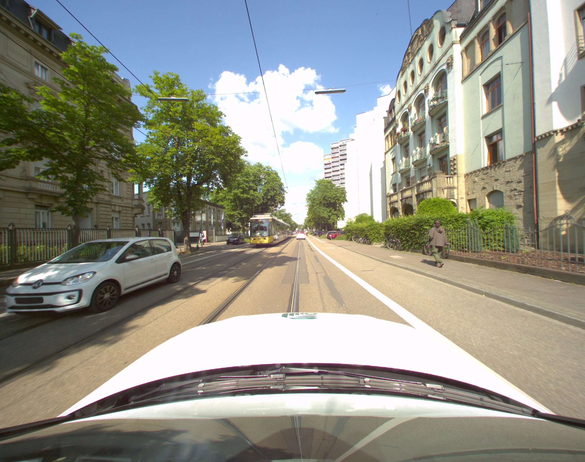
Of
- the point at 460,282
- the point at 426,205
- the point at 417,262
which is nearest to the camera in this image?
the point at 460,282

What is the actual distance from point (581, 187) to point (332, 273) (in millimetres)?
11985

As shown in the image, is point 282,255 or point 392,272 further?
point 282,255

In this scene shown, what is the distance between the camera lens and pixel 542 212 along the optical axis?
11.0 m

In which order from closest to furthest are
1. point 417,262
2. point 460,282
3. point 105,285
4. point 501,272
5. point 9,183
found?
point 105,285, point 460,282, point 501,272, point 417,262, point 9,183

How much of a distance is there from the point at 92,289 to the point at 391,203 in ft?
83.6

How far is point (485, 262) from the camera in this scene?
25.0ft

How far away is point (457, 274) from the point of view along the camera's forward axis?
6.67 meters

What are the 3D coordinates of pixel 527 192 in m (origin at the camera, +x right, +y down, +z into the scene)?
(12.59, -2.02, 11.93)

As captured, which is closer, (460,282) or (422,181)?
(460,282)

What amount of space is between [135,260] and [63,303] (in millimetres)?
1449

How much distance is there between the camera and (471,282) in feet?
18.6

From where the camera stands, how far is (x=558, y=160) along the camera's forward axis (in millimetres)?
10393

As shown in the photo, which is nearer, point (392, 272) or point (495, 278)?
point (495, 278)

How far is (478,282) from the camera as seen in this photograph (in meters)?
5.65

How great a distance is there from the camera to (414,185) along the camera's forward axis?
19.8 m

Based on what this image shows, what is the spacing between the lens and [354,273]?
7557 millimetres

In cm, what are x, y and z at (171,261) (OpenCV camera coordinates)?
(-385, 95, 673)

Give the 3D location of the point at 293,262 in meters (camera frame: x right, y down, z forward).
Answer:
(-0.14, 1.59, 10.78)

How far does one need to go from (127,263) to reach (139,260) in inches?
13.1

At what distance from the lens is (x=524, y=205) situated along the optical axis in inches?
477

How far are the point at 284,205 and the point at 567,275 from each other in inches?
1895

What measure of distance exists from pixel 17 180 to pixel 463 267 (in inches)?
1052
